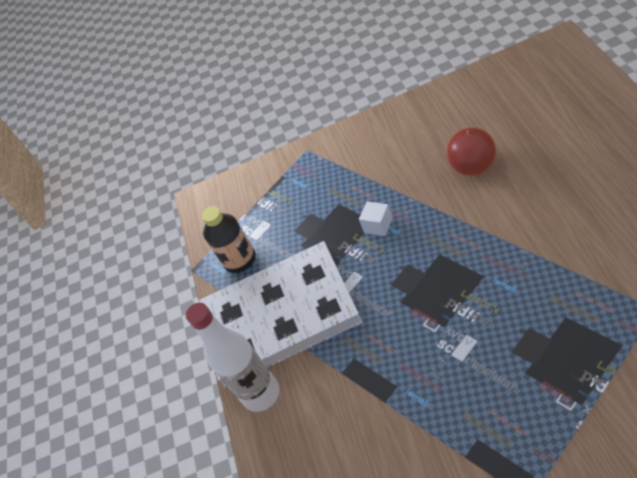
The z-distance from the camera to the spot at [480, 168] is 116.0 cm.
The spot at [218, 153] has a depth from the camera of 260.7 cm.
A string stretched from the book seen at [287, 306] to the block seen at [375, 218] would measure 20.0 cm.
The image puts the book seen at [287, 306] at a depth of 111.4 cm.
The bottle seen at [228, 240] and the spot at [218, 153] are 150.3 cm apart.
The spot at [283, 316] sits 110.5 cm from the camera.
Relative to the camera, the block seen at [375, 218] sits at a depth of 115.4 cm.
